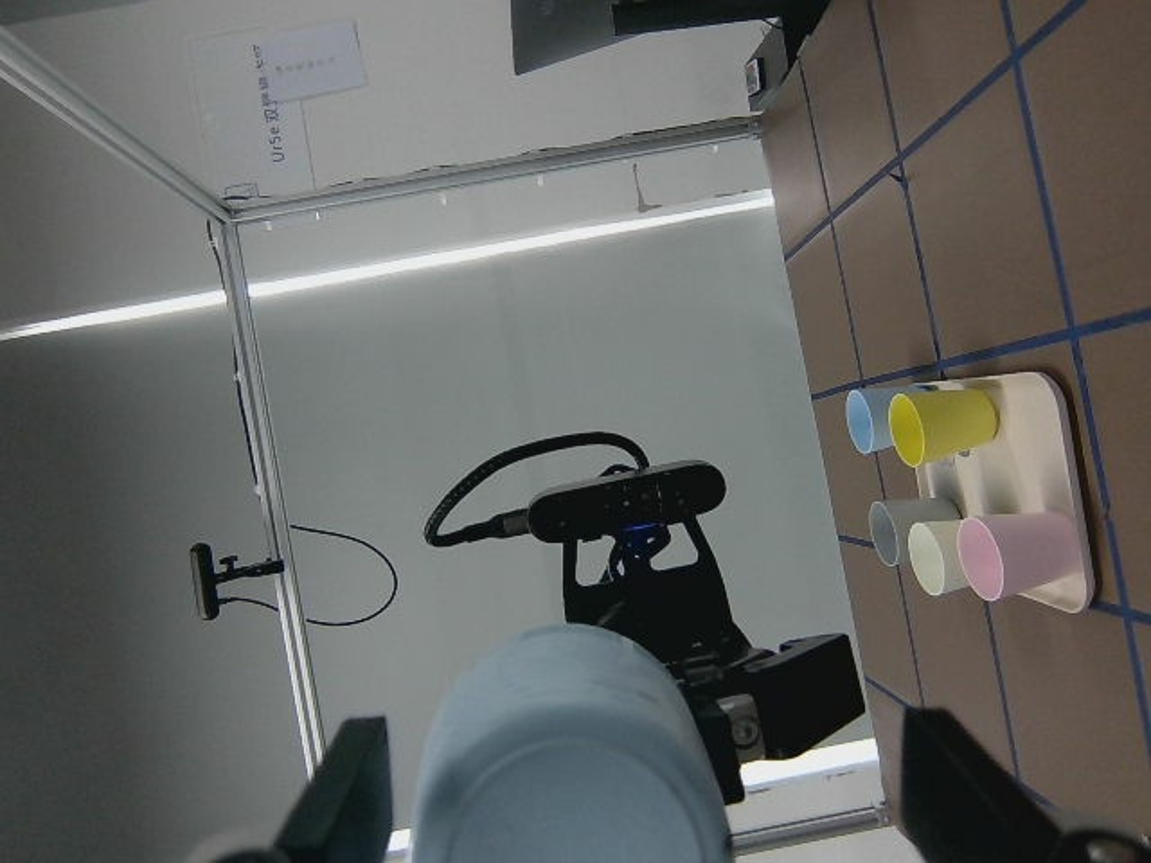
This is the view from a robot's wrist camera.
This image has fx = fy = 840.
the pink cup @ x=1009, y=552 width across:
2.6 in
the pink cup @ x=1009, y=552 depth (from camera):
28.3 in
